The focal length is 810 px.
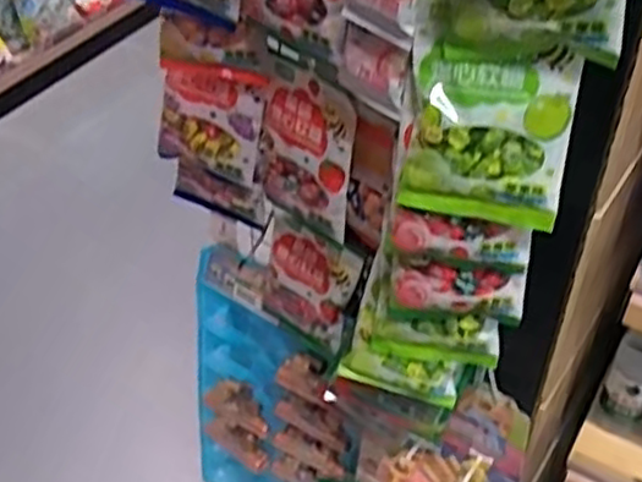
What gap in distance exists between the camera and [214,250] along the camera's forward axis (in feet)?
3.632

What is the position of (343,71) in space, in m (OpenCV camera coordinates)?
(0.020, -0.151, 0.723)

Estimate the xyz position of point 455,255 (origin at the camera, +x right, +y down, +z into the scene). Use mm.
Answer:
(122, 13, 738)

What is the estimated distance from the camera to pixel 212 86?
0.885 m

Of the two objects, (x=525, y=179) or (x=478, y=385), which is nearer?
(x=525, y=179)

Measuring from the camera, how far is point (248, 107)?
888 mm

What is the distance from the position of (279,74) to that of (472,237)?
280mm

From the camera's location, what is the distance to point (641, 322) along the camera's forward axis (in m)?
0.870

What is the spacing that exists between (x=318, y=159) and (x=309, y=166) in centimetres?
1.4

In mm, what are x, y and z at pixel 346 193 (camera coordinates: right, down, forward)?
(27, -49, 844)

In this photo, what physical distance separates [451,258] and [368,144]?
143mm

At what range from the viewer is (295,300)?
102.7 centimetres

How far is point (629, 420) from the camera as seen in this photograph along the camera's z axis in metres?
1.112

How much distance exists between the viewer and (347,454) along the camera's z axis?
3.950 feet

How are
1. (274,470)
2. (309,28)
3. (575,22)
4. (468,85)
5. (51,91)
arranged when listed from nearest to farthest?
(575,22), (468,85), (309,28), (274,470), (51,91)

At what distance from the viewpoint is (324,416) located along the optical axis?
1.182 meters

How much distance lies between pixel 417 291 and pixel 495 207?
13.4cm

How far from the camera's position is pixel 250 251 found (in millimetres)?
1083

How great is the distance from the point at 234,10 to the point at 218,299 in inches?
19.95

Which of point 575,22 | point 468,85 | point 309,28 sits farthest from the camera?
point 309,28

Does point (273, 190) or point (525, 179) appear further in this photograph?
point (273, 190)

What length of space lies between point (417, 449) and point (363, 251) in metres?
0.308

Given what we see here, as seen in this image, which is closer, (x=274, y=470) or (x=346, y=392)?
(x=346, y=392)
